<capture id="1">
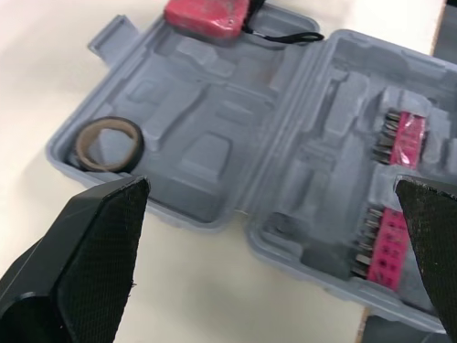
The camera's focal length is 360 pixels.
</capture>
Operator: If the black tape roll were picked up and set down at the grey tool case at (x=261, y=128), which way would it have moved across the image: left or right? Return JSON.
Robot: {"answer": "right"}
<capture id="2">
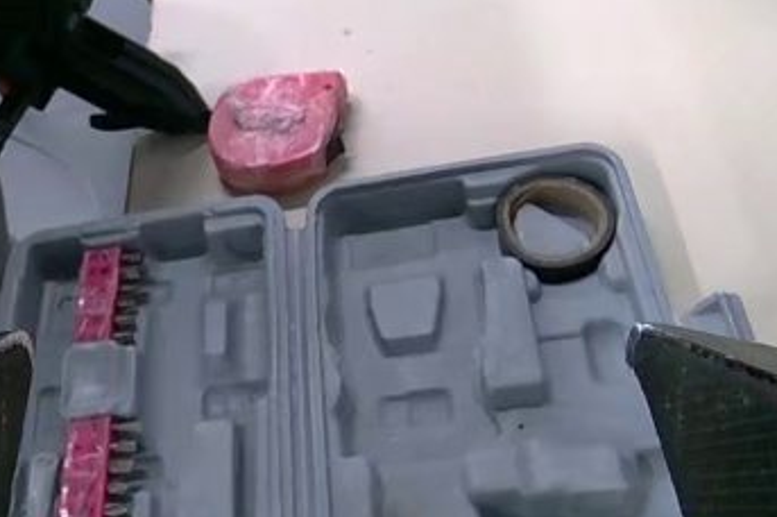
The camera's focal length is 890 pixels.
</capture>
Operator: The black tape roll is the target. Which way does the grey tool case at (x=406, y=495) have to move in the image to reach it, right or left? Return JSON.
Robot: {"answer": "right"}
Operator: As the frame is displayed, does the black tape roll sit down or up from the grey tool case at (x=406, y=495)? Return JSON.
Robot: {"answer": "up"}
